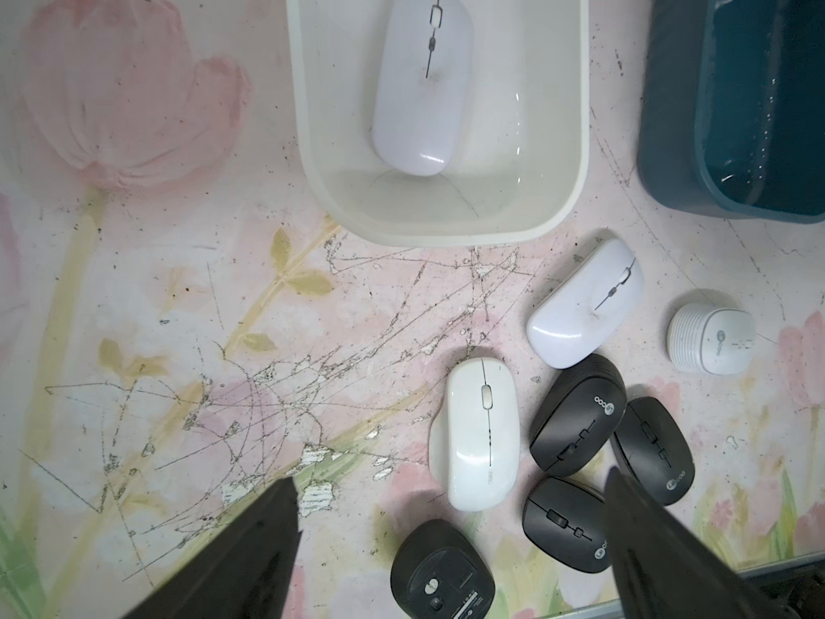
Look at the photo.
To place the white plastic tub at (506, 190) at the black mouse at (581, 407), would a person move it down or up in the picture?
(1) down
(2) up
(1) down

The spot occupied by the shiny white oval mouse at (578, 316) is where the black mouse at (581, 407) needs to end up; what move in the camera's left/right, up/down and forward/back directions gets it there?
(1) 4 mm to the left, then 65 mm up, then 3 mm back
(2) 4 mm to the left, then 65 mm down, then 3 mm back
(1) 4 mm to the left, then 65 mm up, then 3 mm back

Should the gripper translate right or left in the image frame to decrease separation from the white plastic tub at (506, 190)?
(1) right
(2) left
(1) right

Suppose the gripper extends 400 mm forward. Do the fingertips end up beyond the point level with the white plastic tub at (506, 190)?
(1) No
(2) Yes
(2) Yes

